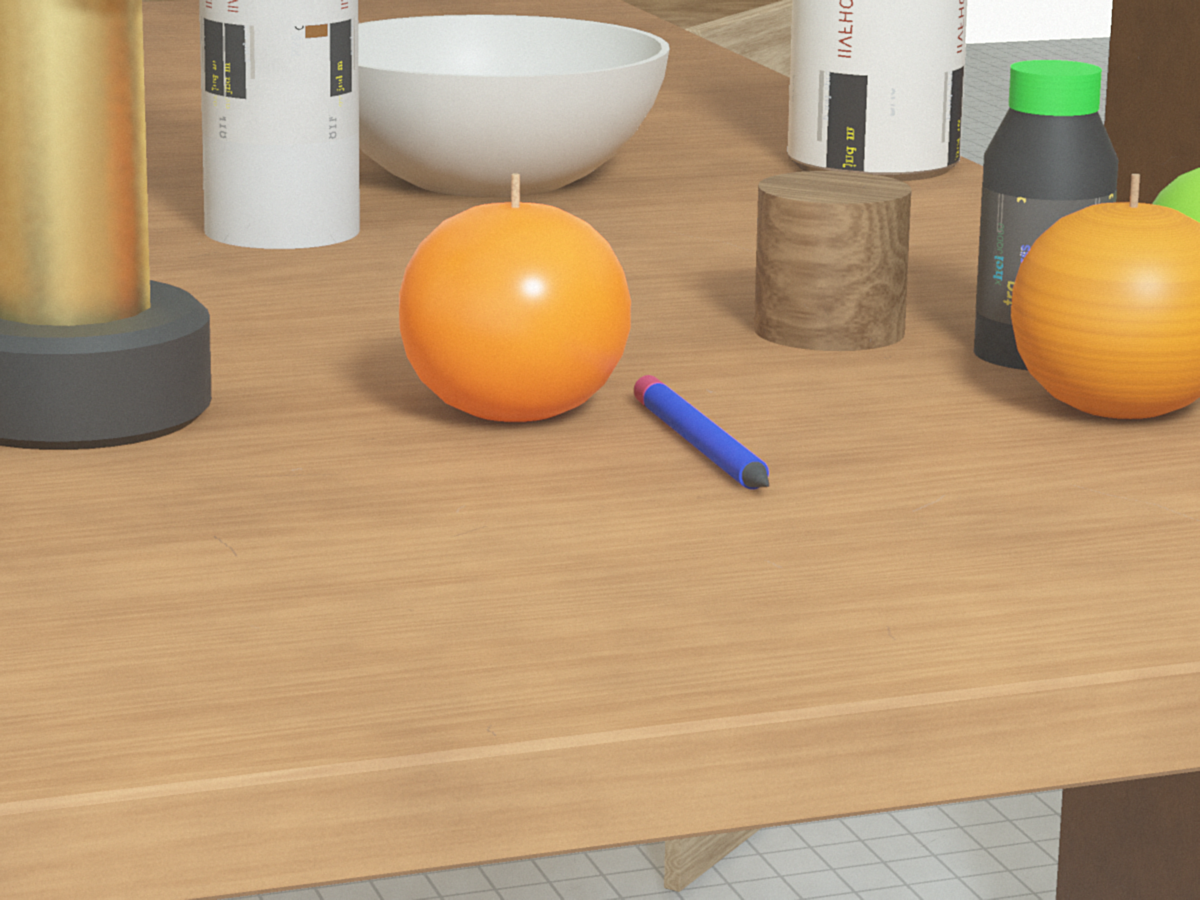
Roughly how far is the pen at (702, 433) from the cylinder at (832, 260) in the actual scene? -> About 13.5 centimetres
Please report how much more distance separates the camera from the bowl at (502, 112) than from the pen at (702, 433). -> About 29.3 centimetres
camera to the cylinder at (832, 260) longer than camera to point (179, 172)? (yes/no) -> No
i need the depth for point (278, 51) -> About 117.9 centimetres
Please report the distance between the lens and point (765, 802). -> About 76.1 centimetres
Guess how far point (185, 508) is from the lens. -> About 89.9 centimetres
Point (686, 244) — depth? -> About 121.8 centimetres
